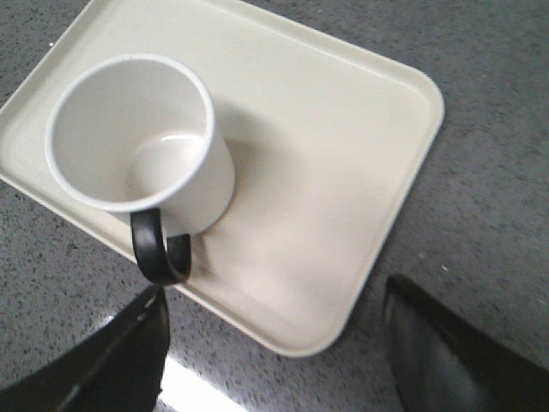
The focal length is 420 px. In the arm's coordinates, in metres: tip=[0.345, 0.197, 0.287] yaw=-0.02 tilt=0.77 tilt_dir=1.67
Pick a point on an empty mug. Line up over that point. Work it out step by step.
Empty mug: at (141, 142)
Spot straight below the gripper: (311, 347)
Gap right in the image ~ -0.122 m
Gap up in the image ~ 0.150 m
Image right, in the arm's axes = (cos(yaw), sin(yaw)) = (cos(-0.02), sin(-0.02)) = (1.000, -0.020)
Image up, in the arm's axes = (-sin(yaw), cos(yaw)) = (0.020, 1.000)
Move = gap right * image right + gap up * image up = -0.122 * (1.000, -0.020) + 0.150 * (0.020, 1.000) = (-0.119, 0.152) m
Target = tip + move = (0.345, 0.197) + (-0.119, 0.152) = (0.226, 0.349) m
Length of the move = sqrt((-0.119)**2 + 0.152**2) = 0.193 m
Lined up to begin with (within 0.02 m)? 0.193 >= 0.02, so no
